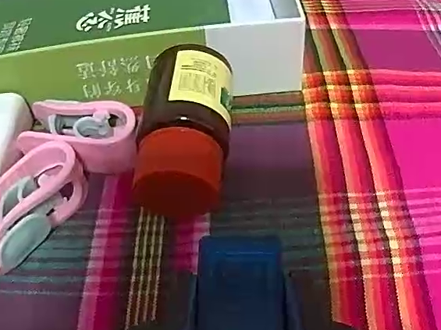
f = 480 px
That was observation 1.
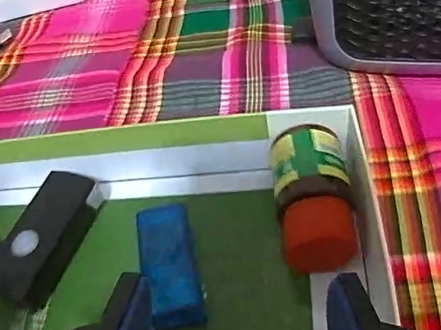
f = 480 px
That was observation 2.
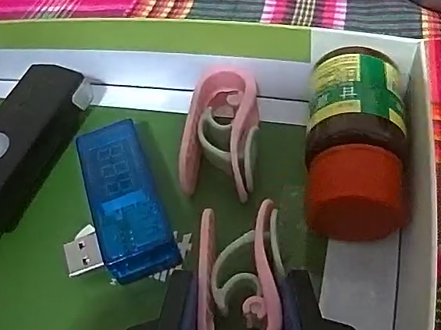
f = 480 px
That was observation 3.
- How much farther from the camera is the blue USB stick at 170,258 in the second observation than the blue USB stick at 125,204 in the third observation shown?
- 41mm
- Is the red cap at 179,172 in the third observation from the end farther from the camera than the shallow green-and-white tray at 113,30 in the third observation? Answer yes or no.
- no
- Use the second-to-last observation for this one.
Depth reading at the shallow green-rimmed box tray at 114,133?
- 214mm
